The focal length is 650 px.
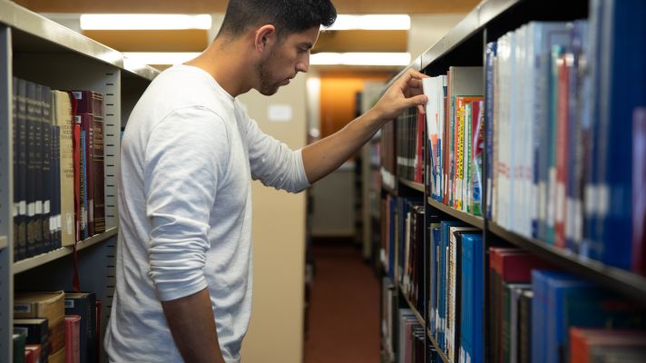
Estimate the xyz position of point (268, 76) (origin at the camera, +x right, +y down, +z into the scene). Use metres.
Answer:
(-0.14, -0.27, 1.67)

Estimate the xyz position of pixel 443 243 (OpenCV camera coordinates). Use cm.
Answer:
(31, 16, 166)

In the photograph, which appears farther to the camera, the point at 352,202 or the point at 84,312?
the point at 352,202

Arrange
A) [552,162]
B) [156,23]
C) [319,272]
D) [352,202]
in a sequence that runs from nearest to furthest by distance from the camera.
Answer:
1. [552,162]
2. [156,23]
3. [319,272]
4. [352,202]

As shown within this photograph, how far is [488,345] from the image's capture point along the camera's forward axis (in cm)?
123

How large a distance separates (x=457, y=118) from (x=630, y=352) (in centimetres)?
78

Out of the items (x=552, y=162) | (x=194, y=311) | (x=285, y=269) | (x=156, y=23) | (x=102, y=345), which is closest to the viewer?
(x=552, y=162)

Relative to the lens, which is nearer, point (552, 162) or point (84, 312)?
point (552, 162)

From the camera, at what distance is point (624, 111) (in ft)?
2.27

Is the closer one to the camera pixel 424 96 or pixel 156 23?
pixel 424 96

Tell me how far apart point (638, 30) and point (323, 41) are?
5913 mm

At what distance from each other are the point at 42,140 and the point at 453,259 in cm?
96

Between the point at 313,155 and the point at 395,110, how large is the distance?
0.34 m

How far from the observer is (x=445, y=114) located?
1.61 metres

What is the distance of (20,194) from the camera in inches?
50.6

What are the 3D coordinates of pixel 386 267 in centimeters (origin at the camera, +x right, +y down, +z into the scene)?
(31, 42, 317)

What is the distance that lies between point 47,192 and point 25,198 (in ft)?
0.39

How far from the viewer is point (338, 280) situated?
270 inches

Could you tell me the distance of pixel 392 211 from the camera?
2865 millimetres

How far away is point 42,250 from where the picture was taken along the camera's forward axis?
141 centimetres

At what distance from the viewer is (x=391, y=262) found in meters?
2.96

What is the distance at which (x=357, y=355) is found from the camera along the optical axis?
4.27 metres

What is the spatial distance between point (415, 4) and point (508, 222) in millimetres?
3353
